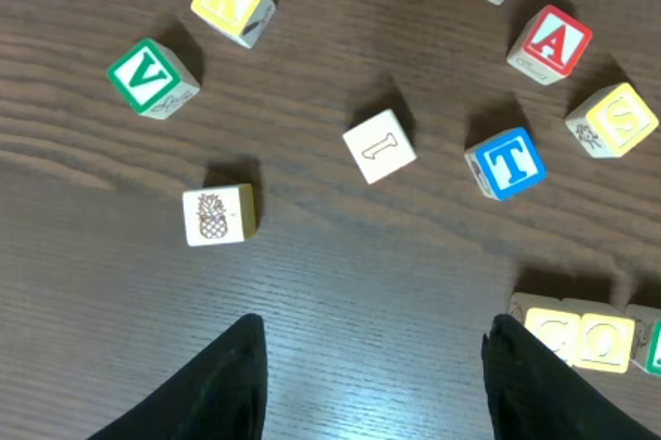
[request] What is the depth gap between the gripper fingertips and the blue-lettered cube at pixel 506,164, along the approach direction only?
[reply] That'd be 16.3 cm.
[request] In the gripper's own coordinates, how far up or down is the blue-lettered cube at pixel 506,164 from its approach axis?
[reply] Move the gripper 3.8 cm down.
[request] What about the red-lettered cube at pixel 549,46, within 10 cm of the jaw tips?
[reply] No
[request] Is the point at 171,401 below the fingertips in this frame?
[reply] Yes.
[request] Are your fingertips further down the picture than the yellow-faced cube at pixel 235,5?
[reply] Yes.
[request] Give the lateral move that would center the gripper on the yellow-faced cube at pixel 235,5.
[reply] That's 7.1 cm left.
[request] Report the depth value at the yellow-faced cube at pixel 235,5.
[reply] Roughly 25.4 cm.
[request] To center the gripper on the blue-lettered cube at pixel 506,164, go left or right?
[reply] Right, no doubt.
